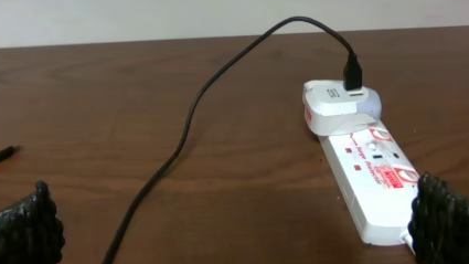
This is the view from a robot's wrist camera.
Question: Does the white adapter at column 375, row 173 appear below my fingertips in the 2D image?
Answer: no

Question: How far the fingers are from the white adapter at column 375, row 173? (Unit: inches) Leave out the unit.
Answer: 9.4

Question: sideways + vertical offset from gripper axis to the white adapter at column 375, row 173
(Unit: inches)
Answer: 4.8 to the right and 4.5 down

